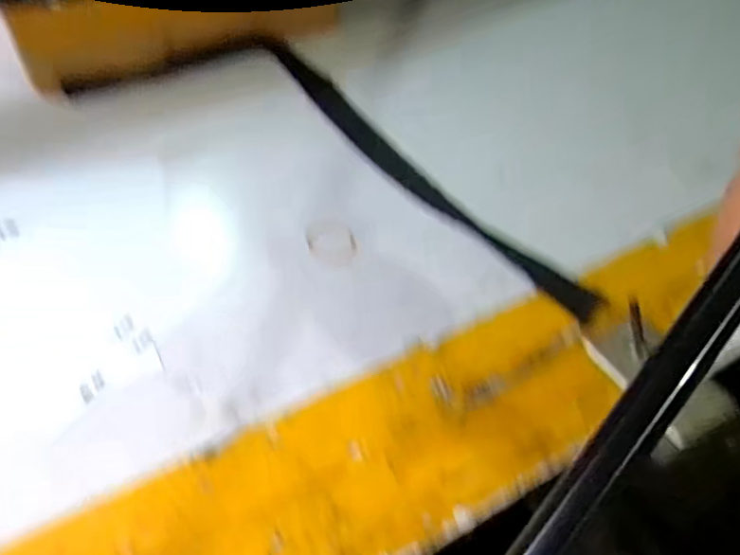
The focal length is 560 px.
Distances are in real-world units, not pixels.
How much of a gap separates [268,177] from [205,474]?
0.889 ft

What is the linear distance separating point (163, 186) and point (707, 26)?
59.9 centimetres

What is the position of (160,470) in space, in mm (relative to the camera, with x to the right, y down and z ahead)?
(-125, 115, 326)

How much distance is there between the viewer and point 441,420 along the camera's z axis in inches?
14.30

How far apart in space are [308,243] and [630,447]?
296 millimetres

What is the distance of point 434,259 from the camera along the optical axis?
44.6 centimetres

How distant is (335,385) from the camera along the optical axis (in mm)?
368

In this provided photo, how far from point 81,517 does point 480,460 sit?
23.4 cm

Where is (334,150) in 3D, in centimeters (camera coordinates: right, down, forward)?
(-3.3, -12.0, 52.7)

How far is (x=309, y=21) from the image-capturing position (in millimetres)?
647

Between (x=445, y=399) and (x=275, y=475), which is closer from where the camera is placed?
(x=275, y=475)

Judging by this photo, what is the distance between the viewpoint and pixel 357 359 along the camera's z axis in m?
0.382

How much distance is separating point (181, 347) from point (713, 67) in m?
0.580

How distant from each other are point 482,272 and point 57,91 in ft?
1.453

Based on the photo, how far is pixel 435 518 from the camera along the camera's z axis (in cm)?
32.2

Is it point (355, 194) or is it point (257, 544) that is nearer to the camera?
point (257, 544)

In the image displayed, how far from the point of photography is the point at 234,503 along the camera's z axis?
317 millimetres

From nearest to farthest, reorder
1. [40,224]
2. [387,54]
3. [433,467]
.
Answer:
[433,467] → [40,224] → [387,54]

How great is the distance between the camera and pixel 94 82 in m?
0.546

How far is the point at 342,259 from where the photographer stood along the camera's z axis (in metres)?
0.441

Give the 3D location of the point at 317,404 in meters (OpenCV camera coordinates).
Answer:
(-0.034, 0.082, 0.360)

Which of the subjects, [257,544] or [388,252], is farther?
[388,252]

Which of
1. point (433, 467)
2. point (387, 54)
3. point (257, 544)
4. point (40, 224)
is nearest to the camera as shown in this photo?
point (257, 544)
